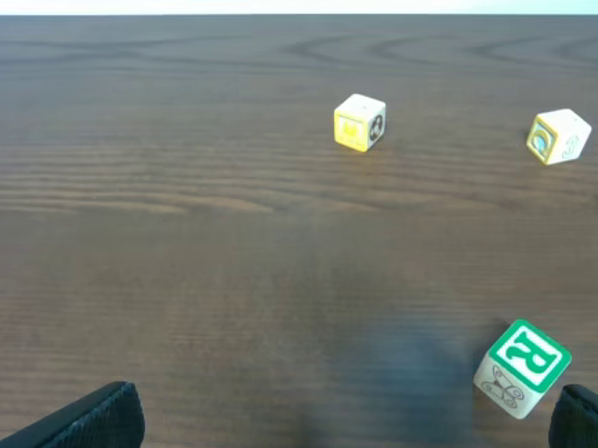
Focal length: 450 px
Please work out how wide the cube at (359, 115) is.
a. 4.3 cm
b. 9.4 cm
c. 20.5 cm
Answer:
a
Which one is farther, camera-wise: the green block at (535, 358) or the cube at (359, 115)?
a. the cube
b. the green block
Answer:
a
